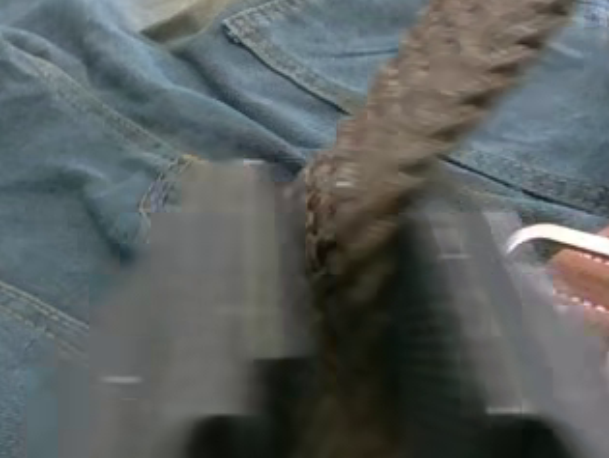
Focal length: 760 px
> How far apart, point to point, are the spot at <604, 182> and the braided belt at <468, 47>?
~196 mm.
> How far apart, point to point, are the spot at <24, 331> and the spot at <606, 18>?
~295 mm.
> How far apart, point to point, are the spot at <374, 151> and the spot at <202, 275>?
~24 mm.
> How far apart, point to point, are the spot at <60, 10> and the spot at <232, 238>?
~373 mm.
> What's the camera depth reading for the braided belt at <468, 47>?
~82 mm.
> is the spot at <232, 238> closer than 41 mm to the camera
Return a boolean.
False
